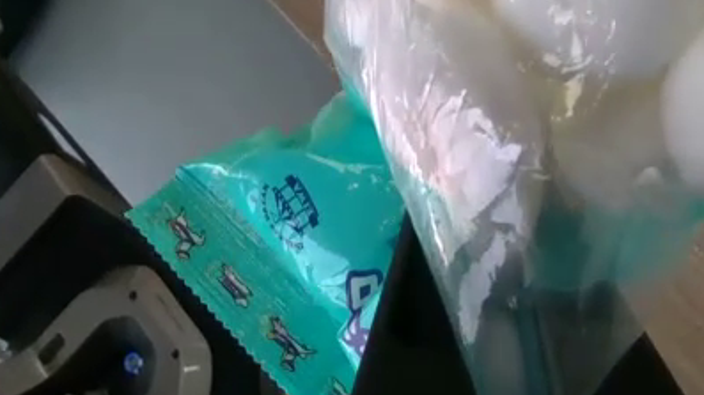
**Question:** Which of the two, the spot at pixel (x=112, y=229) or the spot at pixel (x=224, y=232), is further from the camera?
**Answer:** the spot at pixel (x=112, y=229)

**Question:** Which of the two, the spot at pixel (x=336, y=229) or the spot at pixel (x=148, y=303), is further from the camera?
**Answer:** the spot at pixel (x=148, y=303)

**Question:** Would you say the spot at pixel (x=86, y=266) sits under 39 centimetres away from the camera? Reply YES or NO.
**Answer:** NO

**Question:** Tell me the distance from the viewpoint to the spot at pixel (x=41, y=337).
**Answer:** 47.9 centimetres

**Question:** What distance separates the spot at pixel (x=23, y=286) from the camera?
**Answer:** 48.9 centimetres

